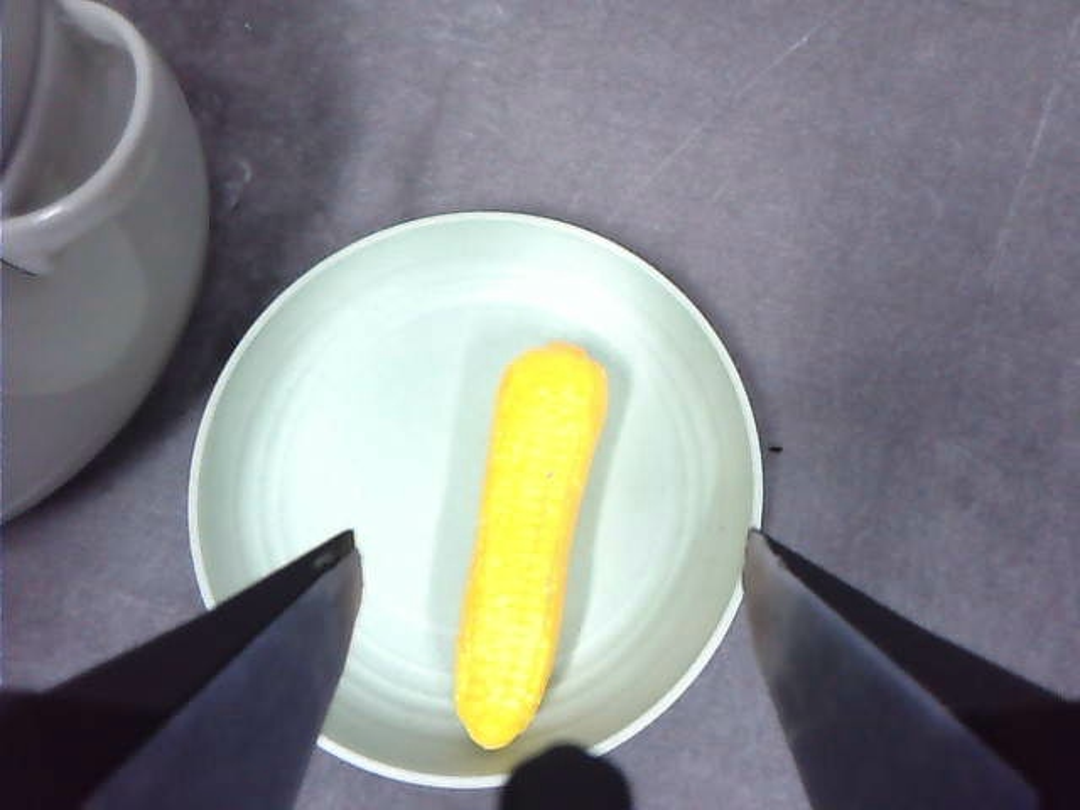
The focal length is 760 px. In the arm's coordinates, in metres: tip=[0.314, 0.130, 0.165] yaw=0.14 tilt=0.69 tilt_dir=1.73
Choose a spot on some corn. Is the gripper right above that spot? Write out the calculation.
Corn: pixel (552, 392)
Going straight down, the gripper lands at: (553, 598)
Gap right in the image ≈ -0.002 m
Gap up in the image ≈ 0.068 m
Image right, in the arm's axes = (cos(yaw), sin(yaw)) = (cos(0.14), sin(0.14)) = (0.990, 0.140)
Image up, in the arm's axes = (-sin(yaw), cos(yaw)) = (-0.140, 0.990)
Move = gap right × image right + gap up × image up = -0.002 × (0.990, 0.140) + 0.068 × (-0.140, 0.990) = (-0.012, 0.067) m
Goal = tip + move = (0.314, 0.130) + (-0.012, 0.067) = (0.302, 0.197) m
Distance to move = √((-0.012)² + 0.067²) = 0.068 m
Lined up (within 0.02 m)? 0.068 ≥ 0.02, so no
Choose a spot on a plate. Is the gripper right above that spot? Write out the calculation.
Plate: pixel (346, 421)
Going straight down, the gripper lands at: (553, 598)
Gap right in the image ≈ -0.081 m
Gap up in the image ≈ 0.068 m
Image right, in the arm's axes = (cos(yaw), sin(yaw)) = (cos(0.14), sin(0.14)) = (0.990, 0.140)
Image up, in the arm's axes = (-sin(yaw), cos(yaw)) = (-0.140, 0.990)
Move = gap right × image right + gap up × image up = -0.081 × (0.990, 0.140) + 0.068 × (-0.140, 0.990) = (-0.090, 0.056) m
Goal = tip + move = (0.314, 0.130) + (-0.090, 0.056) = (0.224, 0.186) m
Distance to move = √((-0.090)² + 0.056²) = 0.106 m
Lined up (within 0.02 m)? 0.106 ≥ 0.02, so no
